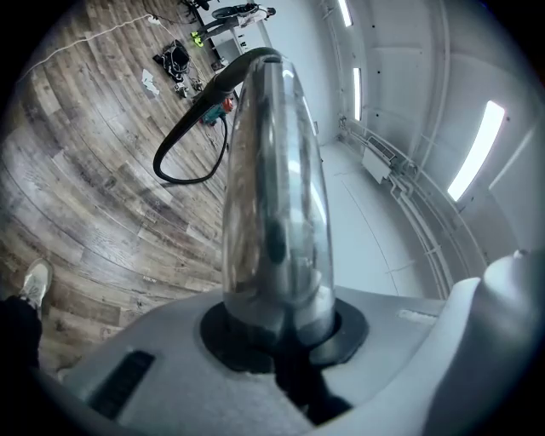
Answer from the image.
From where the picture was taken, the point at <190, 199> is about 98 cm away.
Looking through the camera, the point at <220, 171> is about 160 cm away.
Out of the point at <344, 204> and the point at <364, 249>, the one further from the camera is the point at <344, 204>.
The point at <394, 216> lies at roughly 207 cm from the camera.
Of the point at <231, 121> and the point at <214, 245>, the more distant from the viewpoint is the point at <231, 121>.
